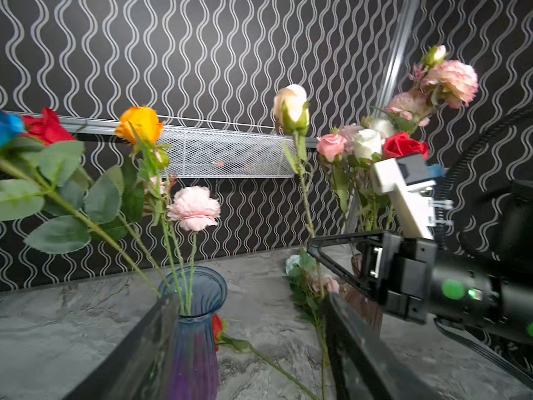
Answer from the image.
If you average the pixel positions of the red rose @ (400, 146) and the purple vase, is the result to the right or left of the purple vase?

right

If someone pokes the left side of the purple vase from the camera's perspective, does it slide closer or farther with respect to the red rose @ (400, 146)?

closer

